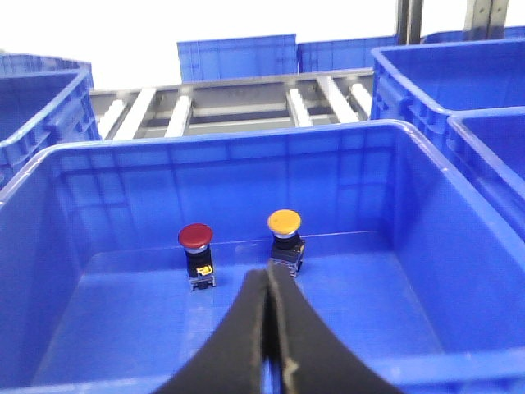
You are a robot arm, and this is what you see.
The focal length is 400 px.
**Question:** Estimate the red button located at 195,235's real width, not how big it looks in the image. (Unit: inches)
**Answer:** 1.4 in

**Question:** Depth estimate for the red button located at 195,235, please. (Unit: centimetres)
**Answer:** 44.7 cm

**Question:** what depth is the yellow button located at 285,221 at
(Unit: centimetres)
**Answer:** 45.4 cm

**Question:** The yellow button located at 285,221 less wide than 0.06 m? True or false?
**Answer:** true

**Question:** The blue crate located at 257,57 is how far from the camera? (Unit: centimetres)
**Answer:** 139.2 cm

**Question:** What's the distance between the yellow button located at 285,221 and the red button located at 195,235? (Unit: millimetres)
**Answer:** 101 mm

